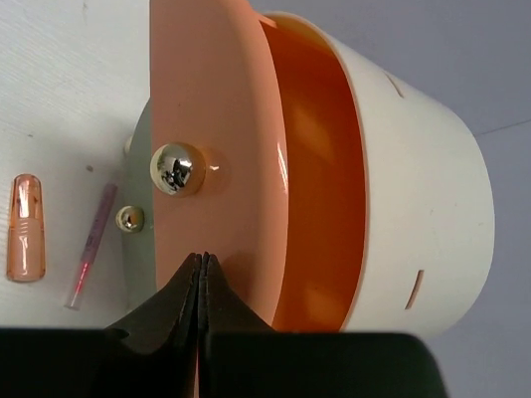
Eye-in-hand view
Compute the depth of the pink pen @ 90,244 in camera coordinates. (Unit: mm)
343mm
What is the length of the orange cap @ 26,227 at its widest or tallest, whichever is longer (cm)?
8.6cm
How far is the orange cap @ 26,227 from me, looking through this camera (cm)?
30.5cm
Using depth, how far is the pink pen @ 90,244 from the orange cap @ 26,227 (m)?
0.057m
